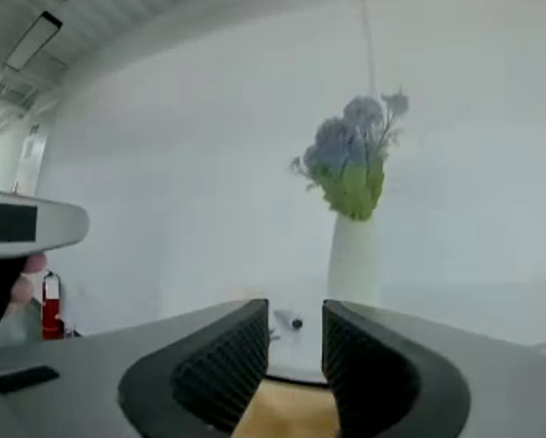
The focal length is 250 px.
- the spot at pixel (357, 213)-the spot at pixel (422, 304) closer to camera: spot at pixel (357, 213)
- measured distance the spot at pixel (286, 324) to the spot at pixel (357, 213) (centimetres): 72.9
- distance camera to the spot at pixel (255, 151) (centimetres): 103.6
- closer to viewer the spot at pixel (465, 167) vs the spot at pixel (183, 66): spot at pixel (465, 167)
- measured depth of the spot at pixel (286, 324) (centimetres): 91.5
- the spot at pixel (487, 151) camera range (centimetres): 67.6
